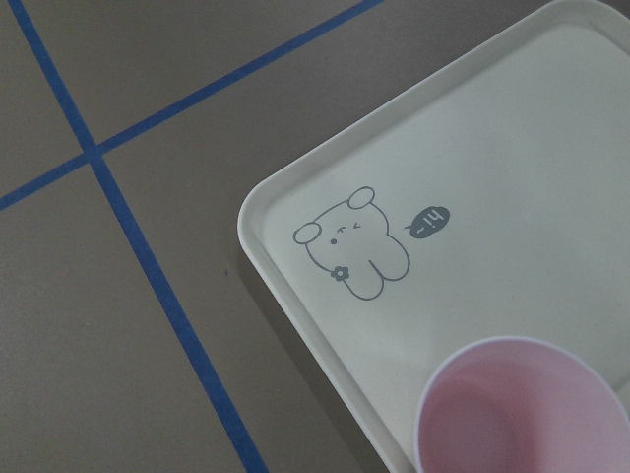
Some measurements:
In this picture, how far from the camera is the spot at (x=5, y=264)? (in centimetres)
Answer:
The spot at (x=5, y=264) sits about 29.4 centimetres away.
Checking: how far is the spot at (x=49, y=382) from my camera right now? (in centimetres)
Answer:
The depth is 26.4 centimetres.
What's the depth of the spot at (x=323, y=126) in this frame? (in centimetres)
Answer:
Roughly 31.8 centimetres from the viewpoint.
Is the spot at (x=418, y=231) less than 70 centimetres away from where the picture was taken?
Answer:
yep
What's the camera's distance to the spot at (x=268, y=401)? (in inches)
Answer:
Roughly 9.9 inches from the viewpoint.
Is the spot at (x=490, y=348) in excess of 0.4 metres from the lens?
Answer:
nope
